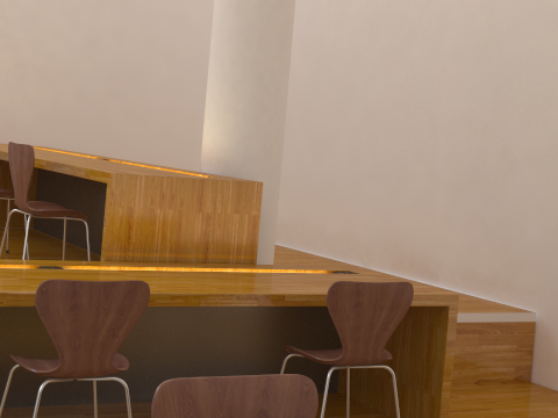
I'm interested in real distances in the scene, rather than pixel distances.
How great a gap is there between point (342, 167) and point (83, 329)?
4.25 meters

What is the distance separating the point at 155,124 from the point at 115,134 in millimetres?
359

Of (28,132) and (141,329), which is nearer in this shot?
(141,329)

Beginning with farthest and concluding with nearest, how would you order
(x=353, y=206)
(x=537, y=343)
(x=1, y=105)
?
1. (x=1, y=105)
2. (x=353, y=206)
3. (x=537, y=343)

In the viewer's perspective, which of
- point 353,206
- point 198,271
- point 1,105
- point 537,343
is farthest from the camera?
point 1,105

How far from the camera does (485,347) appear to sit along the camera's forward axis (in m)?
5.59

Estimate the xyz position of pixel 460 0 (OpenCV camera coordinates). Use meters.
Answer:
(1.11, -1.27, 6.33)

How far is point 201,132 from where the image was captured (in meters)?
8.69

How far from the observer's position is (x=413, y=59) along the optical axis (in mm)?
6700

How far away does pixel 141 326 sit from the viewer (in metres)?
4.49

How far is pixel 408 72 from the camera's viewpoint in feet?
22.1

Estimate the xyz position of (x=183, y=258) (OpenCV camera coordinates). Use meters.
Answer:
(-0.43, 0.22, 4.62)

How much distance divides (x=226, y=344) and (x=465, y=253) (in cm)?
206

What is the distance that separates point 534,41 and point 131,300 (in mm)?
3356

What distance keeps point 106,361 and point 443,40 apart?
3818 mm

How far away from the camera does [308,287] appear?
4.22 meters

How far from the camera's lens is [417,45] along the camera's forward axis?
6.66 meters

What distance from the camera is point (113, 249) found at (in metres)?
4.44

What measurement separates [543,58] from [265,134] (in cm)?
165

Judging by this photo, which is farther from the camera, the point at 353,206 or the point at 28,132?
the point at 28,132

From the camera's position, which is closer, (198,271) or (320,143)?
(198,271)

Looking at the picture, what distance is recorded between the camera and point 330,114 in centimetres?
747

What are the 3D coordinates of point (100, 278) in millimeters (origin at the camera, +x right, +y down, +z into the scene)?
(-680, 264, 3917)
